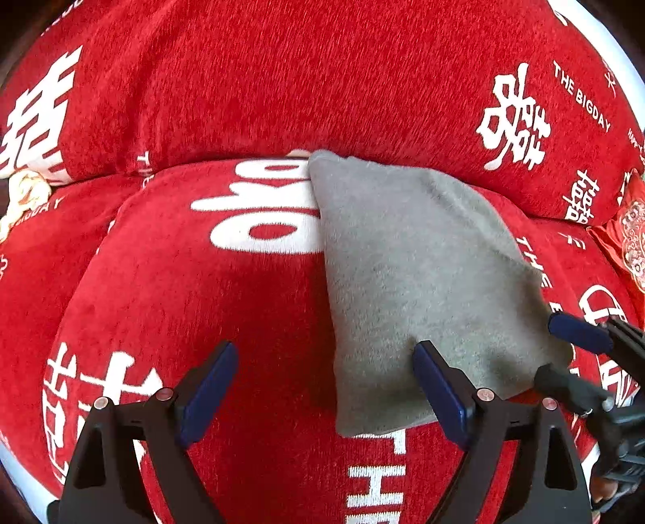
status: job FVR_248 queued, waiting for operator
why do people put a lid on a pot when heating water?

the lid traps heat and steam so the water boils faster.

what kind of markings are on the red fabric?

it has white chinese characters and english letters printed on it.

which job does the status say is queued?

the queued job is FVR_248.

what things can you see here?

red printed fabric, a grey folded cloth, black and blue gripper jaws, a bit of cream fabric, a red patterned item at the right edge

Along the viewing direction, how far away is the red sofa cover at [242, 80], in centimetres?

21.4 cm

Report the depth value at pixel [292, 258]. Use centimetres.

21.5 cm

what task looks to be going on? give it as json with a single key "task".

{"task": "handling a folded grey cloth"}

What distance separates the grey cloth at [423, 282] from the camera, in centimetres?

15.4 cm

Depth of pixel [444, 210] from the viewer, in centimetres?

22.2 cm

